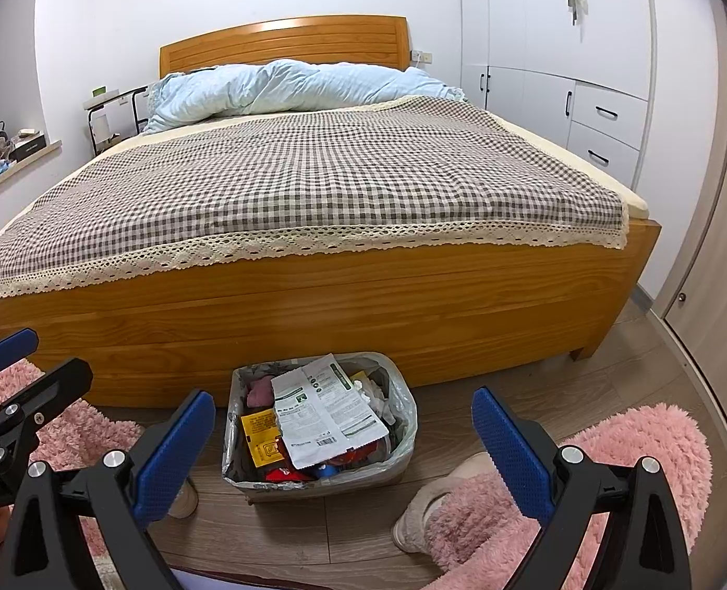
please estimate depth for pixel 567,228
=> Pixel 567,228 sits about 41.4 centimeters away.
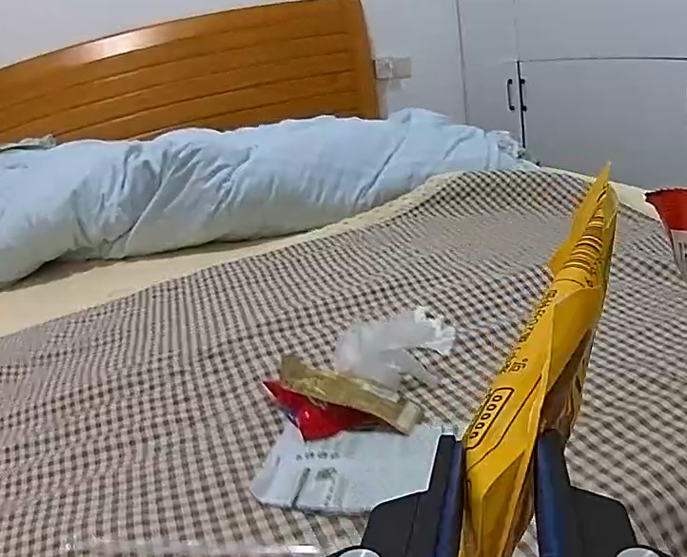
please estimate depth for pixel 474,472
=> Pixel 474,472 sits about 10.4 centimeters away.
